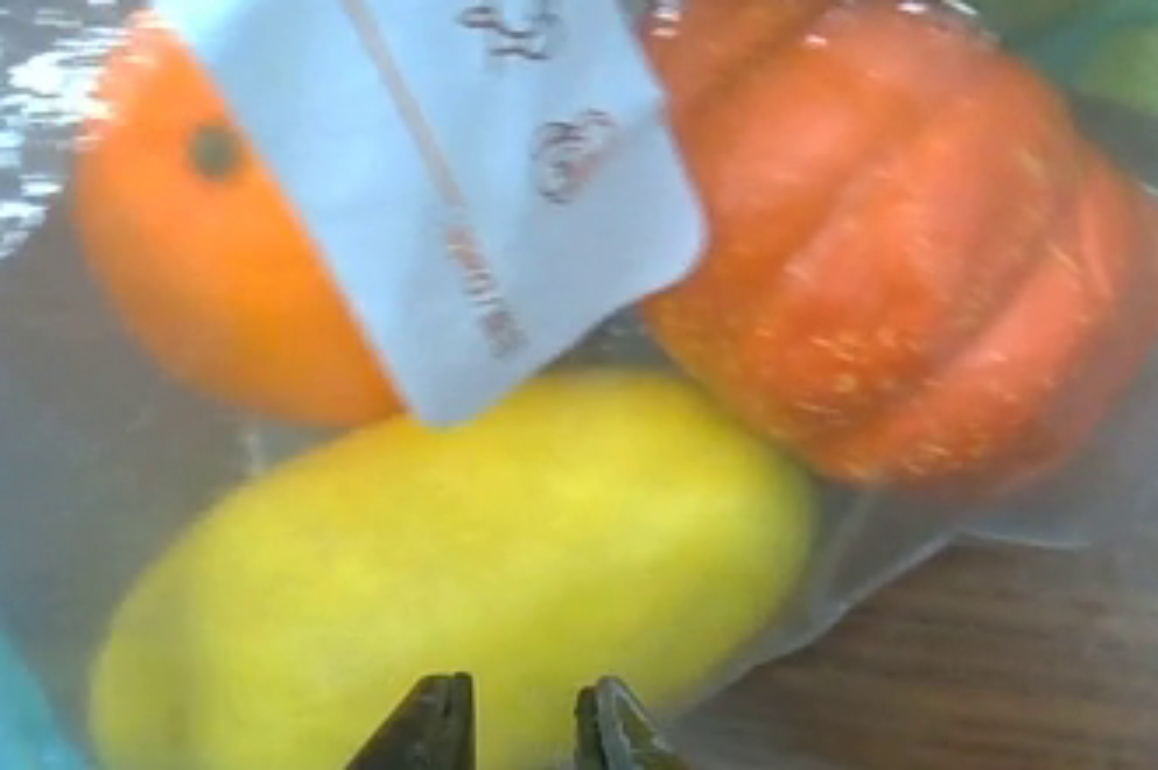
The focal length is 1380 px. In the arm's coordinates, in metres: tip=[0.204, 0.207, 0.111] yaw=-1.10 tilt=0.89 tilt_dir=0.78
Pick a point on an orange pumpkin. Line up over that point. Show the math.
Orange pumpkin: pixel (928, 292)
Spot straight below the gripper: (629, 660)
Error right in the picture: about 0.040 m
Error up in the picture: about 0.046 m
Picture right, in the arm's axes = (cos(yaw), sin(yaw)) = (cos(-1.10), sin(-1.10)) = (0.454, -0.891)
Picture up, in the arm's axes = (-sin(yaw), cos(yaw)) = (0.891, 0.454)
Move = error right * picture right + error up * picture up = 0.040 * (0.454, -0.891) + 0.046 * (0.891, 0.454) = (0.059, -0.015) m
Goal = tip + move = (0.204, 0.207) + (0.059, -0.015) = (0.263, 0.192) m
Distance to move = sqrt(0.059^2 + (-0.015)^2) = 0.061 m
Lined up before the move (within 0.02 m)? 0.061 >= 0.02, so no
